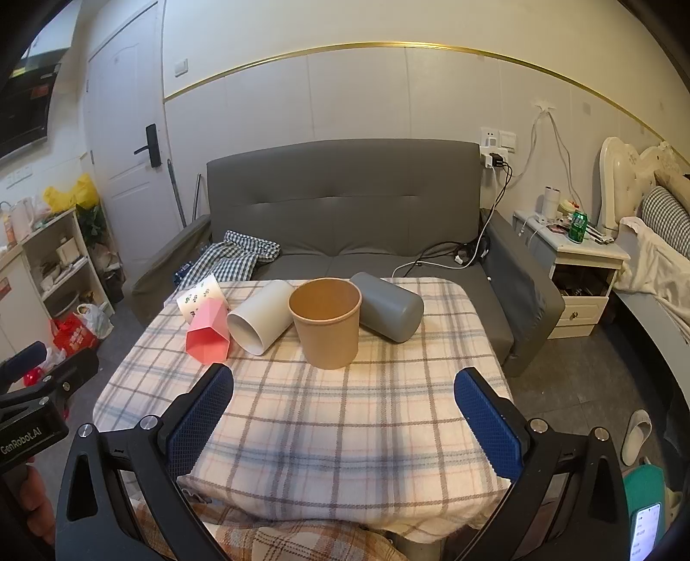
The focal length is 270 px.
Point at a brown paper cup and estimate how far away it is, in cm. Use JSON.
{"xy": [324, 306], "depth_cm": 35.3}
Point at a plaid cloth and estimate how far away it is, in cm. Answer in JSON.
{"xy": [372, 442], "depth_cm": 23.5}
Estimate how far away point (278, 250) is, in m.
1.06
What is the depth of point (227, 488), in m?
0.19
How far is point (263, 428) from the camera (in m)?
0.25
